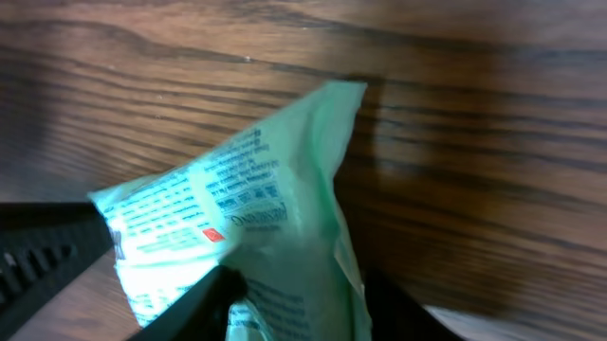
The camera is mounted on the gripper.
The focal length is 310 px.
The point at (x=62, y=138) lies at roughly 5.4 in from the camera.
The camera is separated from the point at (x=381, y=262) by 3.7 in.
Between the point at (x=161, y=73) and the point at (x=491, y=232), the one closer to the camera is the point at (x=491, y=232).
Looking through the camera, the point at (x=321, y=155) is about 3.1 in away.
